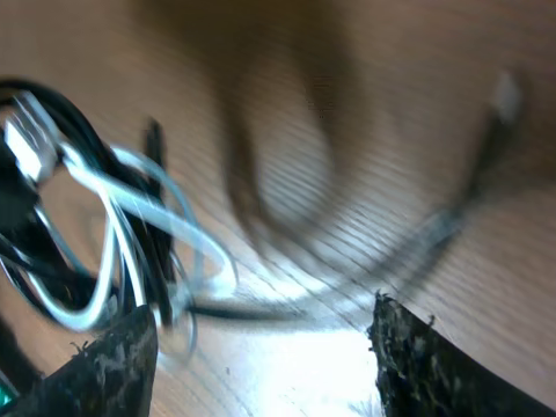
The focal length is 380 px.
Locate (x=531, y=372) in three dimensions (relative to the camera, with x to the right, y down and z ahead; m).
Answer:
(0.100, 0.065, 0.154)

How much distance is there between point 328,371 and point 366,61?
0.150 metres

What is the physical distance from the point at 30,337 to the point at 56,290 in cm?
22.6

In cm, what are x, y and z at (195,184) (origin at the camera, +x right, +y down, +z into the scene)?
(-4.9, -1.4, 21.9)

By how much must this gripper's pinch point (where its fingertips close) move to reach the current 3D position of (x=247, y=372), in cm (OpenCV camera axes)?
(-1.2, 6.0, 12.0)

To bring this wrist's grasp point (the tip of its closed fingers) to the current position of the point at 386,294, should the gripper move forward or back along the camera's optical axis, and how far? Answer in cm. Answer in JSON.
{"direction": "forward", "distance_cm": 8.1}

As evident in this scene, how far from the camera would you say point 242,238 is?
208 millimetres

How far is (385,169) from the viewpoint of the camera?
171 mm

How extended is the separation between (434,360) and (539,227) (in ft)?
0.347

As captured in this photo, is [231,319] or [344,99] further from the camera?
[231,319]

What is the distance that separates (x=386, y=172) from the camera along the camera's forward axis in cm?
17.1

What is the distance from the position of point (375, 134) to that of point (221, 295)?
0.402 feet

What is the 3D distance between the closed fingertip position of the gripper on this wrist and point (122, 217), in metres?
0.066

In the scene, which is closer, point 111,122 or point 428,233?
point 428,233

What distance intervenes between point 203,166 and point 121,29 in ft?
0.358

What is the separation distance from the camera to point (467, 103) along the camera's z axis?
155mm

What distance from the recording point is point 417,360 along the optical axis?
0.260ft

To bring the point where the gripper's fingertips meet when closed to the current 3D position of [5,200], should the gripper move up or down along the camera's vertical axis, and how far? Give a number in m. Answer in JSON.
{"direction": "up", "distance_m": 0.037}

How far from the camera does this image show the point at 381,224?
0.174 meters

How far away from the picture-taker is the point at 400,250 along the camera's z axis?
17.1 cm

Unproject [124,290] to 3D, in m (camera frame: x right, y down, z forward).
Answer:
(-0.057, 0.030, 0.136)

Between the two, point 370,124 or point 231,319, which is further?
point 231,319

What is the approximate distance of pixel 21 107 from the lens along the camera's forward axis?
114mm

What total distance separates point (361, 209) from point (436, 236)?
0.033 m

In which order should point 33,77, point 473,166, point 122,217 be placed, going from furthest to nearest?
1. point 33,77
2. point 473,166
3. point 122,217

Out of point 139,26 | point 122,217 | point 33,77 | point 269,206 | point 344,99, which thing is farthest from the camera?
point 33,77

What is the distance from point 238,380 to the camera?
21.8cm
